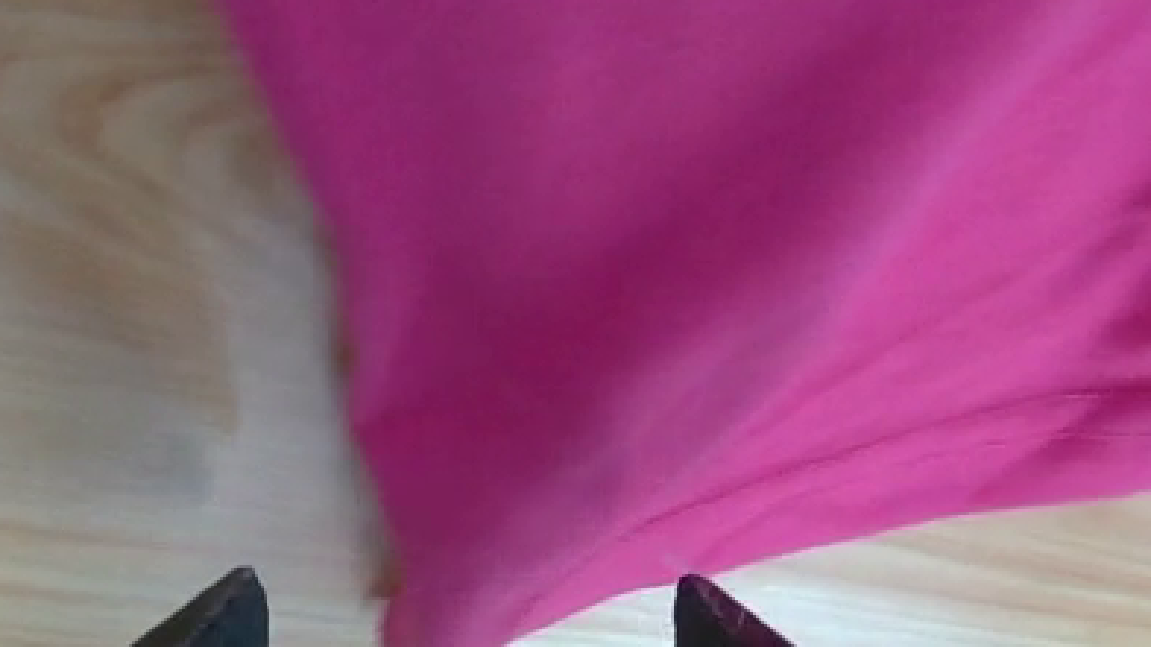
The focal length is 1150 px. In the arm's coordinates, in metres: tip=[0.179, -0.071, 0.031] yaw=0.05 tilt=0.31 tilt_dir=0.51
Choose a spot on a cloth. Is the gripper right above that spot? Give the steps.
Cloth: at (827, 136)
Spot straight below the gripper: (425, 491)
Offset right in the picture ≈ 0.052 m
Offset up in the picture ≈ 0.048 m
Picture right, in the arm's axes = (cos(yaw), sin(yaw)) = (cos(0.05), sin(0.05)) = (0.999, 0.050)
Picture up, in the arm's axes = (-sin(yaw), cos(yaw)) = (-0.050, 0.999)
Move = offset right × picture right + offset up × picture up = 0.052 × (0.999, 0.050) + 0.048 × (-0.050, 0.999) = (0.050, 0.051) m
New position = tip + move = (0.179, -0.071) + (0.050, 0.051) = (0.229, -0.020) m
Length of the move = √(0.050² + 0.051²) = 0.071 m
Lined up (within 0.02 m)? 0.071 ≥ 0.02, so no
